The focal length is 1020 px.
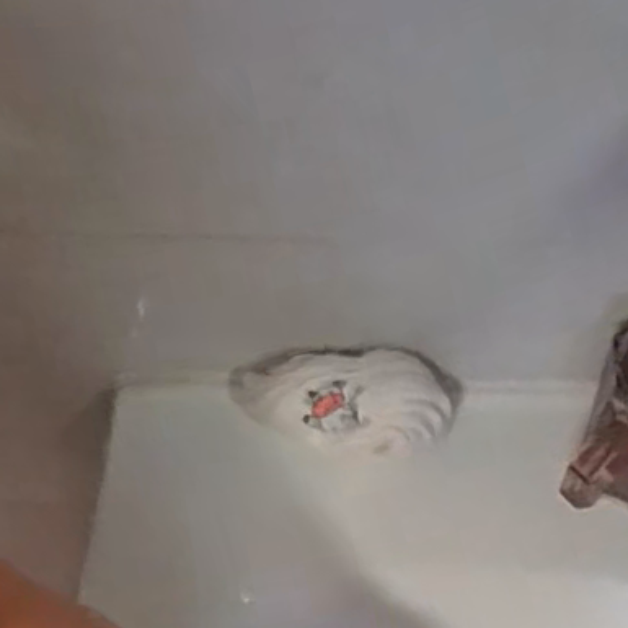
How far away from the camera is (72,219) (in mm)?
543

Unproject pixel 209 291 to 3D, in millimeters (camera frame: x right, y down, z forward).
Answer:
(-60, -13, 588)

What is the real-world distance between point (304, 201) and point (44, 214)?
0.452 feet

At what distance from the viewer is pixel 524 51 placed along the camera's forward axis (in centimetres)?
46.5

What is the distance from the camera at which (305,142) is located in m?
0.50

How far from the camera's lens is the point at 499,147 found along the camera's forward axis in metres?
0.51

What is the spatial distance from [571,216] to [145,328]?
257mm

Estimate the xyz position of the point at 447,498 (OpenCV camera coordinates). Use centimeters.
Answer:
(7.8, 10.8, 59.7)

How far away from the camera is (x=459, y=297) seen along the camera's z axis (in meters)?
0.59

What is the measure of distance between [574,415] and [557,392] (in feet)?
0.06

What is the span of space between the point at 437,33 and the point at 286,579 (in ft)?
1.03

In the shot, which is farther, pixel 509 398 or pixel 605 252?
pixel 509 398

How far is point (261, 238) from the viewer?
55.3cm

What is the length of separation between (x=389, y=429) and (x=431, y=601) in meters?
0.10

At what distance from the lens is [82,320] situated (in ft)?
2.00

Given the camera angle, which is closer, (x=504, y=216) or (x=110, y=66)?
(x=110, y=66)

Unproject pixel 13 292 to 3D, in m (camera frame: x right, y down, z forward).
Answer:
(-0.174, -0.012, 0.588)

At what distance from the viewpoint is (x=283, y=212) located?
21.26 inches

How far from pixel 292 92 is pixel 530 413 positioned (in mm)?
277

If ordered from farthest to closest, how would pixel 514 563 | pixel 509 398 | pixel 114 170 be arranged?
pixel 509 398 > pixel 514 563 > pixel 114 170

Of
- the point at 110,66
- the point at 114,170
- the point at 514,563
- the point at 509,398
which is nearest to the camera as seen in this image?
the point at 110,66

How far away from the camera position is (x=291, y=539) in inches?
22.96
